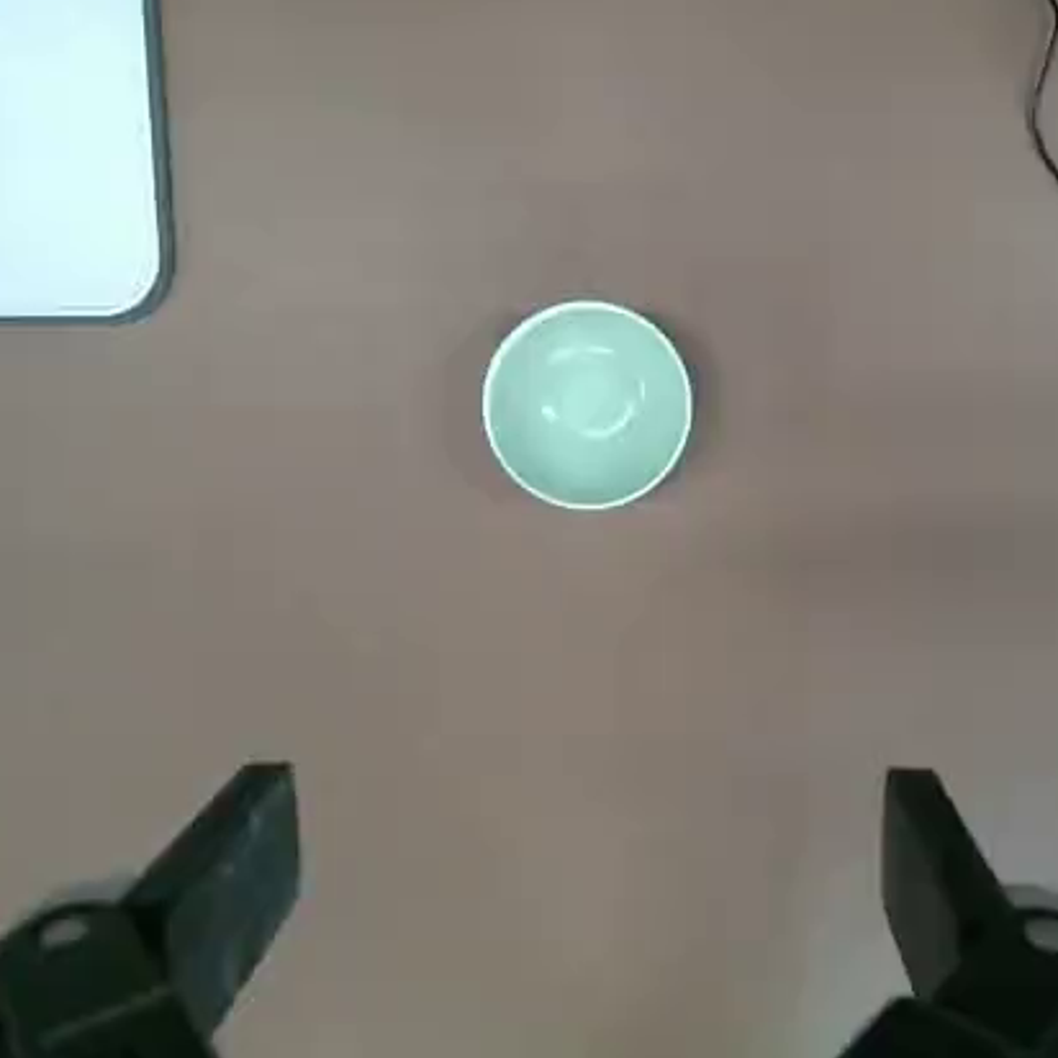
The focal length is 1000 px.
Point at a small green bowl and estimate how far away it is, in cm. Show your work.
Location: (591, 407)
Edges: (481, 405), (692, 405)
Size in the image = 692 - 481 = 211 px
Physical size ≈ 12.5 cm
Distance from the camera = focal length * physical size / size in the image = 1000 * 12.5 / 211 = 59.2 cm
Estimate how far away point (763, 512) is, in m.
0.639
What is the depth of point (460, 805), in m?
0.669
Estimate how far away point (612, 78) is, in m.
0.603
